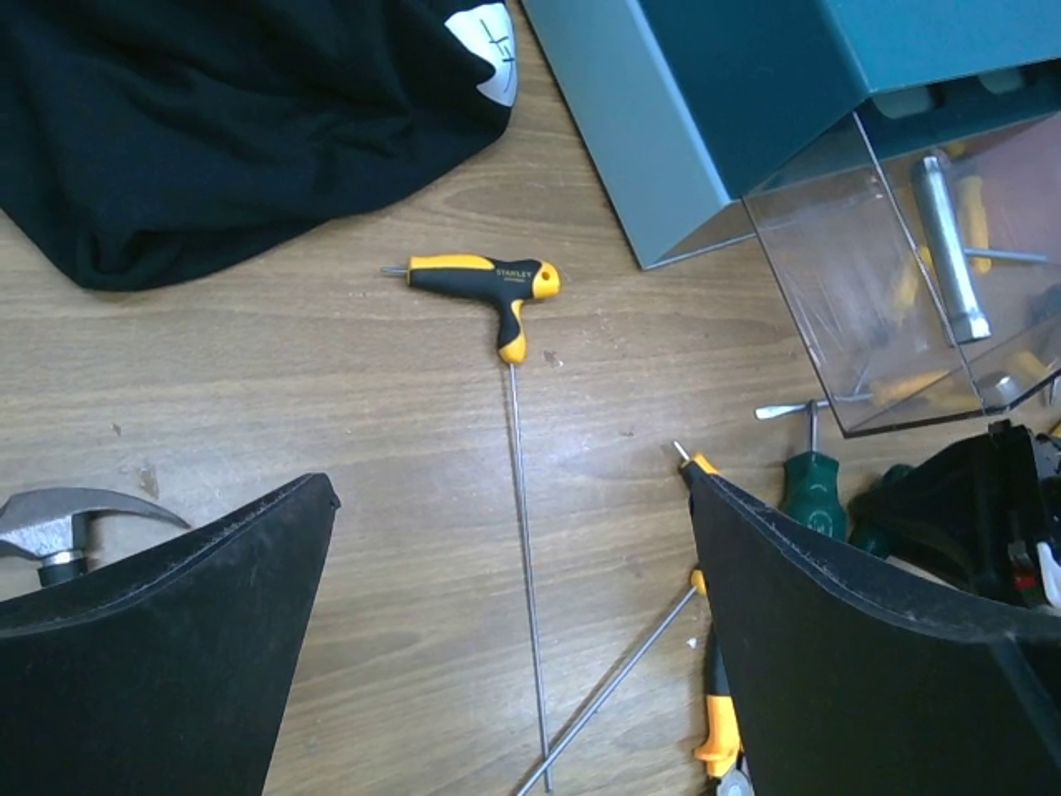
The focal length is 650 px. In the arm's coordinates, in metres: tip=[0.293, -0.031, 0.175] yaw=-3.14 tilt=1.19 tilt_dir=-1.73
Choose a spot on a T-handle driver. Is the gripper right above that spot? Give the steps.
T-handle driver: pixel (481, 277)
Going straight down, the gripper lands at: (389, 540)
Gap right in the image ≈ 0.034 m
Gap up in the image ≈ 0.127 m
Image right, in the arm's axes = (cos(yaw), sin(yaw)) = (cos(-3.14), sin(-3.14)) = (-1.000, -0.002)
Image up, in the arm's axes = (-sin(yaw), cos(yaw)) = (0.002, -1.000)
Move = gap right · image right + gap up · image up = 0.034 · (-1.000, -0.002) + 0.127 · (0.002, -1.000) = (-0.034, -0.127) m
New position = tip + move = (0.293, -0.031) + (-0.034, -0.127) = (0.259, -0.158) m
Length of the move = √((-0.034)² + (-0.127)²) = 0.131 m
Lined up (within 0.02 m)? 0.131 ≥ 0.02, so no
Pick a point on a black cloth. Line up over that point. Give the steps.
Black cloth: pixel (218, 116)
Going straight down, the gripper lands at: (389, 540)
Gap right in the image ≈ -0.089 m
Gap up in the image ≈ 0.167 m
Image right, in the arm's axes = (cos(yaw), sin(yaw)) = (cos(-3.14), sin(-3.14)) = (-1.000, -0.002)
Image up, in the arm's axes = (-sin(yaw), cos(yaw)) = (0.002, -1.000)
Move = gap right · image right + gap up · image up = -0.089 · (-1.000, -0.002) + 0.167 · (0.002, -1.000) = (0.089, -0.167) m
New position = tip + move = (0.293, -0.031) + (0.089, -0.167) = (0.382, -0.198) m
Length of the move = √(0.089² + (-0.167)²) = 0.189 m
Lined up already (within 0.02 m)? 0.189 ≥ 0.02, so no
